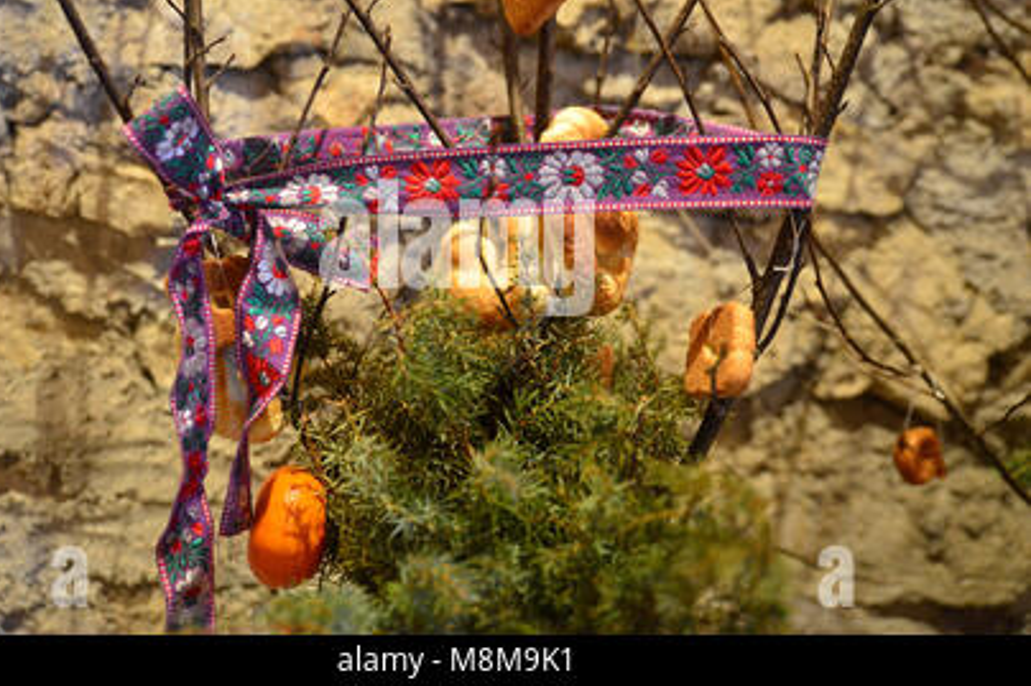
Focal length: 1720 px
Calculate the distance from the evergreen sprig near <524, 490> to the floral embroidered ribbon near <310, 230>. Give it in cm. Format: JSON
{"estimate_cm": 18.5}
